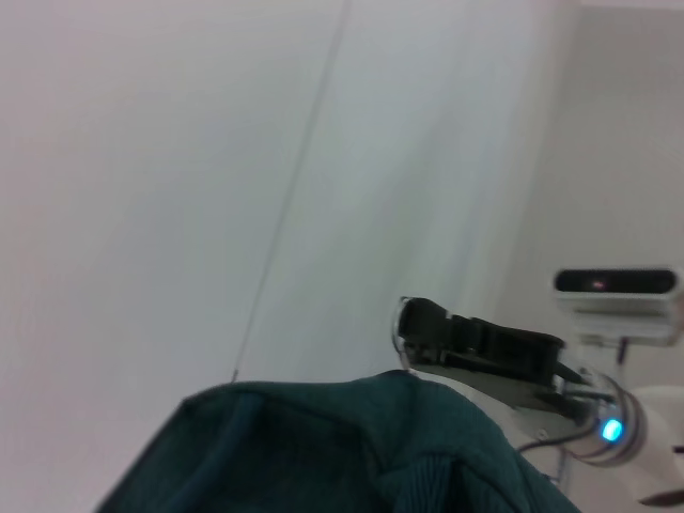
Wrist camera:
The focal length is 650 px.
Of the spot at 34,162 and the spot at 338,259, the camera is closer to the spot at 34,162.
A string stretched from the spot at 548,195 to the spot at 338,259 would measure 970mm.
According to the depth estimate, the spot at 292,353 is 785mm from the camera.
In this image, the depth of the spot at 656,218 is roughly 1524mm.
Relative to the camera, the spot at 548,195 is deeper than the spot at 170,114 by 1097mm.
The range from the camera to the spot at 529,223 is 1631mm.
